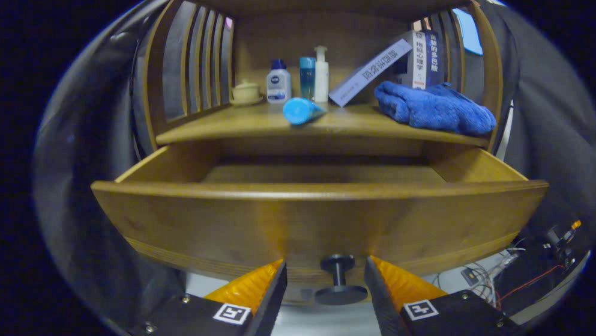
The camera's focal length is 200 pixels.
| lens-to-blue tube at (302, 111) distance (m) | 0.208 |
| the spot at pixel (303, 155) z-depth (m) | 0.438 |
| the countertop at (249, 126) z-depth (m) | 0.240 |
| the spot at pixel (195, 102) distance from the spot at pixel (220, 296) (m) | 0.432 |
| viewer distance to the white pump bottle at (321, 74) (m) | 0.452 |
